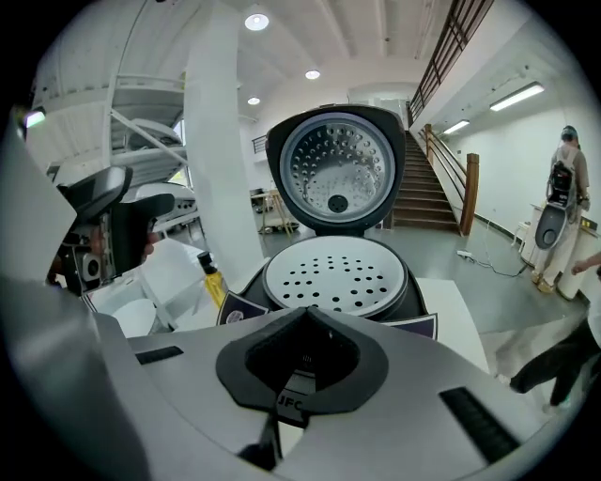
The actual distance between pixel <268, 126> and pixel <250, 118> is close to 95.2 centimeters.
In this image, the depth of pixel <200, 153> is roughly 54.4 centimeters.
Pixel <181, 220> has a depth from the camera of 67.9 centimeters.
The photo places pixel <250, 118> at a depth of 532.3 centimeters.
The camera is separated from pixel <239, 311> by 12.8 centimeters.
